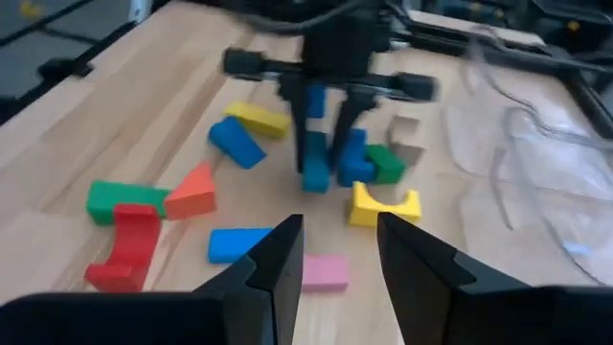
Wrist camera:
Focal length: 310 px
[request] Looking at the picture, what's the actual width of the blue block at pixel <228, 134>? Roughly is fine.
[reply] 3 centimeters
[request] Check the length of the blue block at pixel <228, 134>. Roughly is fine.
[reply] 6 centimeters
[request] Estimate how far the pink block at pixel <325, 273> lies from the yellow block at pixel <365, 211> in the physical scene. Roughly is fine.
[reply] 7 centimeters
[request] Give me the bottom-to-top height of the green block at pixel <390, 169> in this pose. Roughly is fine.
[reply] 2 centimeters
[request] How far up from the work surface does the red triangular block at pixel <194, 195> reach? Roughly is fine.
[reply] 3 centimeters
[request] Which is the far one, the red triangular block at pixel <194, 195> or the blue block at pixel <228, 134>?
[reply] the blue block
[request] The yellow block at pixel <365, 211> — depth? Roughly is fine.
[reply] 28 centimeters
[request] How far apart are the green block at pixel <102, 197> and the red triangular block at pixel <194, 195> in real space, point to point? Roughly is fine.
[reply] 7 centimeters
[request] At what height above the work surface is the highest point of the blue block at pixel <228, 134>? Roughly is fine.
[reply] 2 centimeters
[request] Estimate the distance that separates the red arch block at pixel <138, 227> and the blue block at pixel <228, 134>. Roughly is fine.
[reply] 13 centimeters
